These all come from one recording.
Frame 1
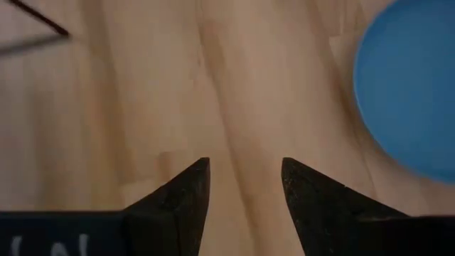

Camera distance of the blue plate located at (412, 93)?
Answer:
23.9 centimeters.
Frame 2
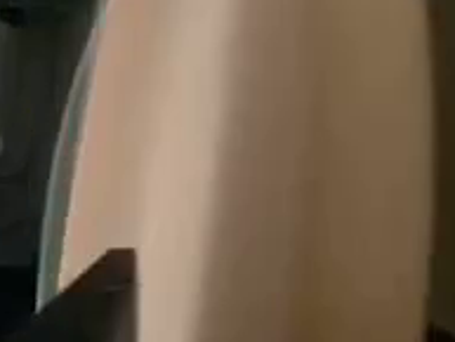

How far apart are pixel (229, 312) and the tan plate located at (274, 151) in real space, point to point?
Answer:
1.5 centimeters.
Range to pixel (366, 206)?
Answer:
7.4 centimeters.
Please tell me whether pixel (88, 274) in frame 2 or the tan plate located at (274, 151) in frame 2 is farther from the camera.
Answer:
Pixel (88, 274) in frame 2.
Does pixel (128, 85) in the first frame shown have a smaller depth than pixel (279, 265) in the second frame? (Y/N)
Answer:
N.
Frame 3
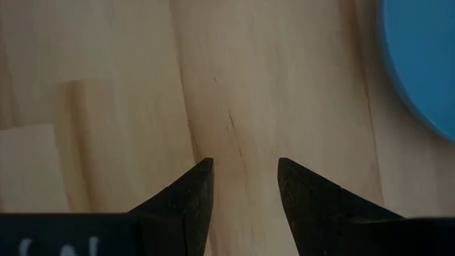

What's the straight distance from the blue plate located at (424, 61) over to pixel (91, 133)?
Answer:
24.7 centimeters.
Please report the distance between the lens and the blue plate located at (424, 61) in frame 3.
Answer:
17.4 centimeters.
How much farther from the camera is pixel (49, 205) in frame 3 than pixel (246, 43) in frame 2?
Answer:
8.6 centimeters.
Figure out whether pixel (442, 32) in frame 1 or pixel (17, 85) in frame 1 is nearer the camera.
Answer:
Pixel (442, 32) in frame 1.
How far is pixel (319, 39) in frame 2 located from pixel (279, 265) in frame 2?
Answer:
2.3 centimeters.
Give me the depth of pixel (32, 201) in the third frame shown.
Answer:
15.9 centimeters.
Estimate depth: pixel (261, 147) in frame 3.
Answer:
17.1 centimeters.
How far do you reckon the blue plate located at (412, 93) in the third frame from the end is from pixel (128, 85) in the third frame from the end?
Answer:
31.1 centimeters.
